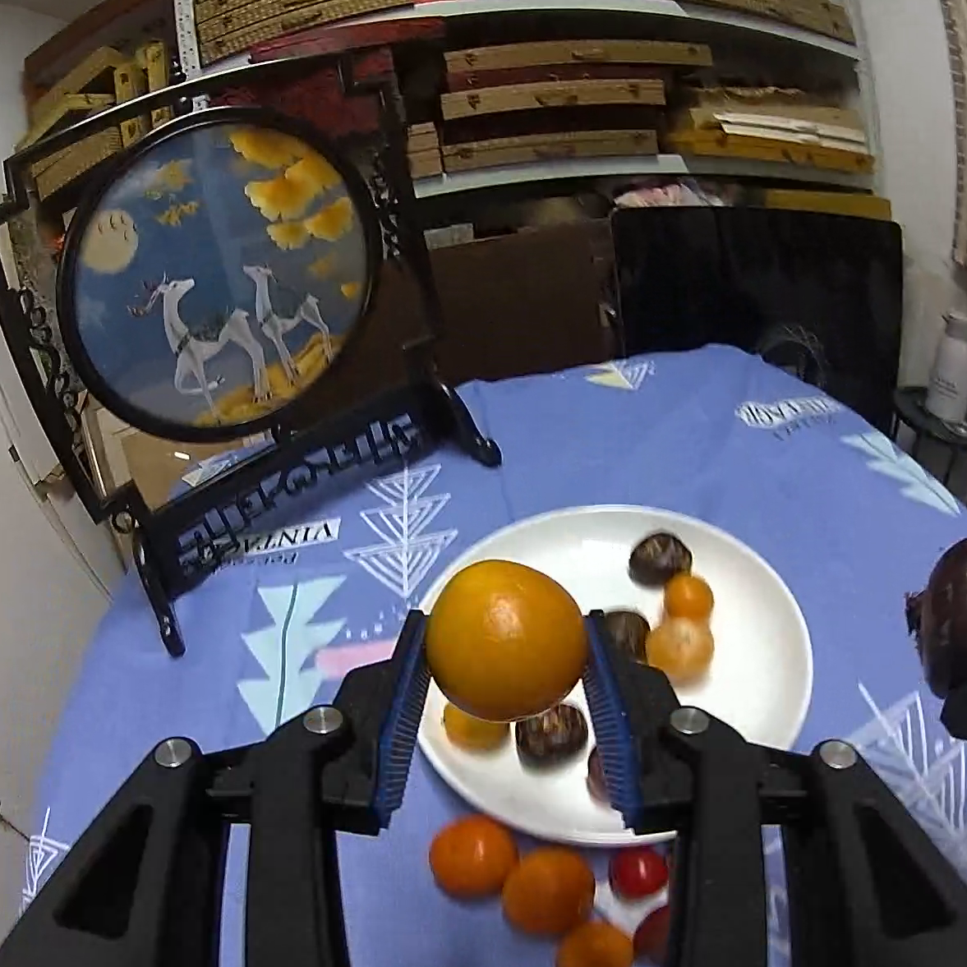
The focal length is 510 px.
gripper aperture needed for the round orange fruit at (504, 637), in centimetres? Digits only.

3.5

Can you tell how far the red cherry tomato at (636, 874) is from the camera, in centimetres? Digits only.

18.6

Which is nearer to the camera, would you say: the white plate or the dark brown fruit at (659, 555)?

white plate

